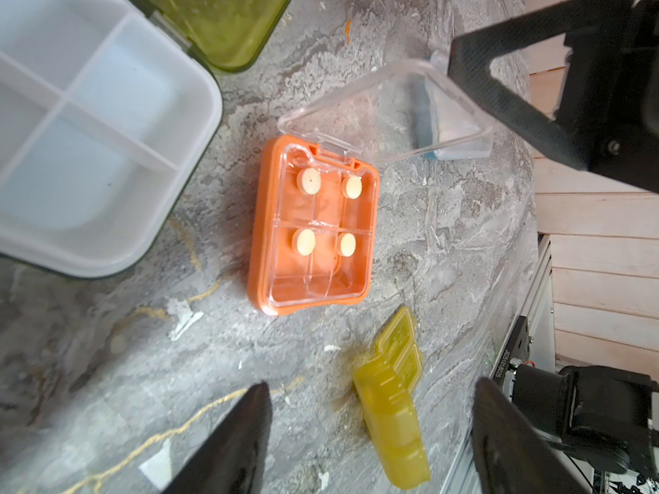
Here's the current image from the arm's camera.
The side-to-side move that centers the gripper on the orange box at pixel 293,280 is 1.3 inches to the left.
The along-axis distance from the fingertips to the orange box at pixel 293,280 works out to 1.8 inches.
